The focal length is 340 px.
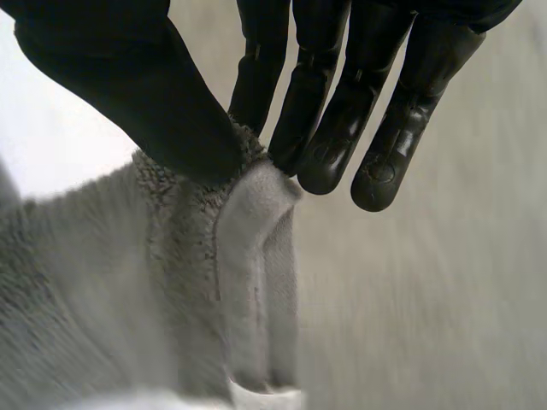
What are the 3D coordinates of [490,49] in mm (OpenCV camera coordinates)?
(348, -241, 528)

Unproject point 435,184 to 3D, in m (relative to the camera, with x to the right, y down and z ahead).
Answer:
(0.291, -0.031, 0.592)

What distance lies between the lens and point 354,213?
24.81 inches

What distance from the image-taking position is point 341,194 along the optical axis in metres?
0.63

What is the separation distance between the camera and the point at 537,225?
573 millimetres

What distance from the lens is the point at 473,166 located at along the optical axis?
57.3cm

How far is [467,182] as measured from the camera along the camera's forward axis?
58.0 centimetres

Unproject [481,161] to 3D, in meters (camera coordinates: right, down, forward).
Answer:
(0.360, -0.069, 0.569)

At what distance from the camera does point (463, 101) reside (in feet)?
1.81

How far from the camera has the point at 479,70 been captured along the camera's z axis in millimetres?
537

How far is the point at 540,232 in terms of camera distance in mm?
574

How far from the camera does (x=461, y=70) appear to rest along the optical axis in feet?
1.78
